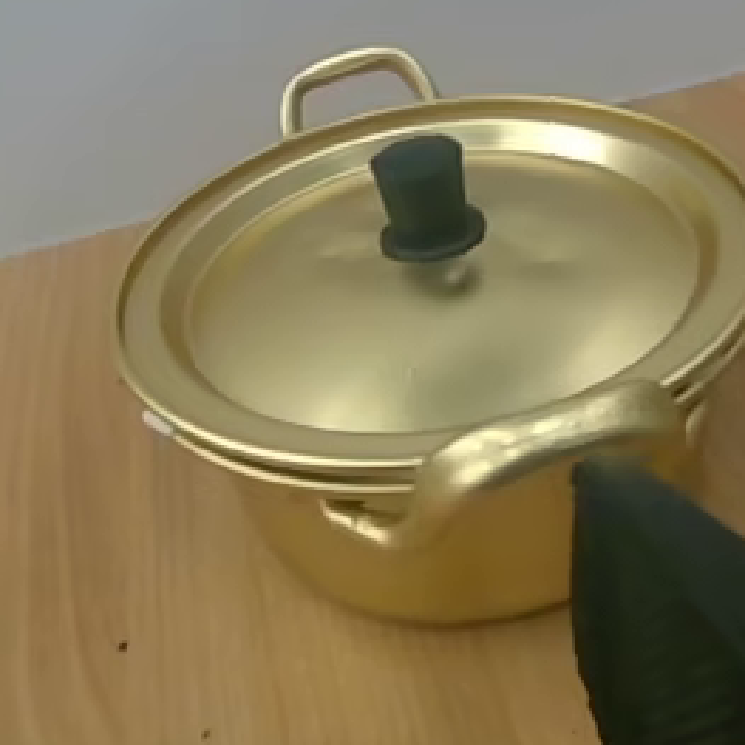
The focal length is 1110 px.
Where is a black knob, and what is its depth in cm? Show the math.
Location: (434, 225)
Edges: (420, 136), (437, 259)
Size in pixels = √((437 - 420)² + (259 - 136)²) = 124 px
Physical size ≈ 3.1 cm
Distance = focal length × physical size / size in pixels = 1110 × 3.1 / 124 = 27.8 cm
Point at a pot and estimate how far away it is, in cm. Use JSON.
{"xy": [434, 301], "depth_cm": 27.0}
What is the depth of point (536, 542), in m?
0.249
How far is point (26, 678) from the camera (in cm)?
28.9
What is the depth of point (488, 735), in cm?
25.1
